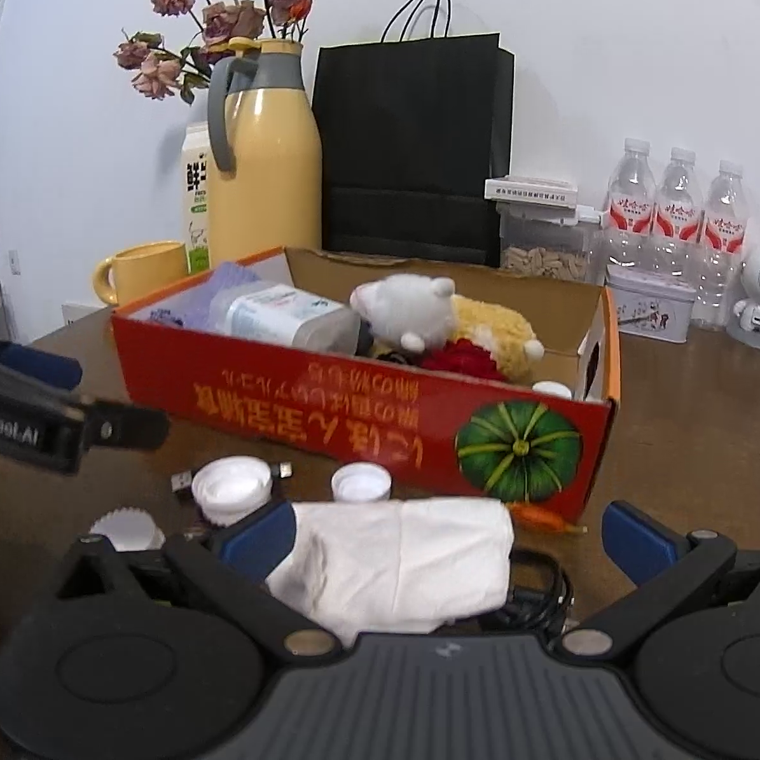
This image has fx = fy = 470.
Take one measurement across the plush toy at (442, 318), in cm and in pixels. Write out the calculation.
Real size ≈ 13.3 cm
Edges: (352, 292), (543, 348)
Size in the image = √((543 − 352)² + (348 − 292)²) = 199 px
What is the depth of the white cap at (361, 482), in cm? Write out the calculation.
Real size ≈ 3.0 cm
Edges: (331, 482), (391, 482)
Size in the image = 391 − 331 = 60 px
Depth = focal length × real size ÷ size in the image = 470 × 3.0 ÷ 60 = 23.5 cm
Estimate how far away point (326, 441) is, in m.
0.247
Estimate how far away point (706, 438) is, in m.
0.310
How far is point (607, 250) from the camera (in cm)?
54.4
